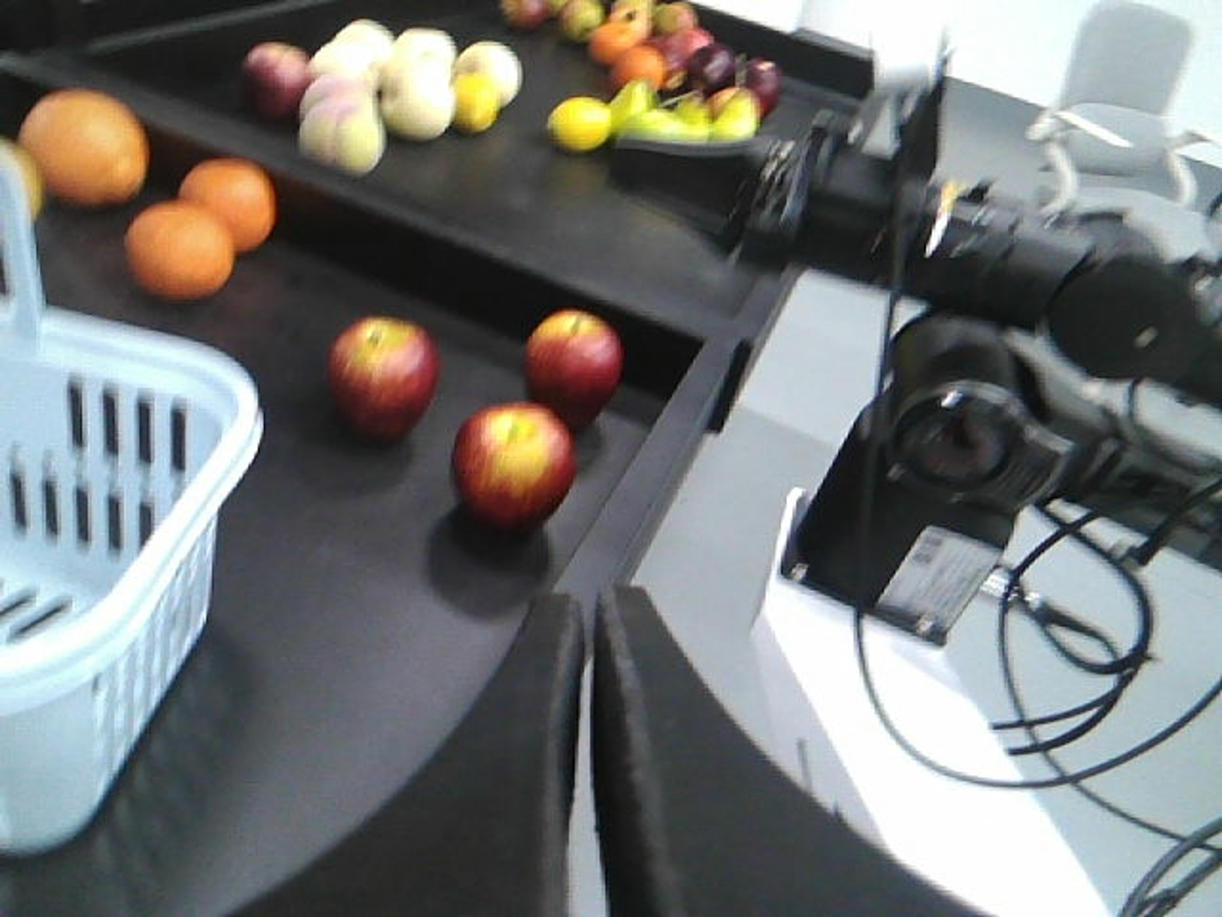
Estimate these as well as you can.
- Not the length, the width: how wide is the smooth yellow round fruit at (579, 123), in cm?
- Approximately 7.8 cm.
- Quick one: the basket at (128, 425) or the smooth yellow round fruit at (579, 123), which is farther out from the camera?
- The smooth yellow round fruit, I'd say.
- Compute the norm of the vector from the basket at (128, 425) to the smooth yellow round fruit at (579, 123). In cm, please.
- That's roughly 83.2 cm.
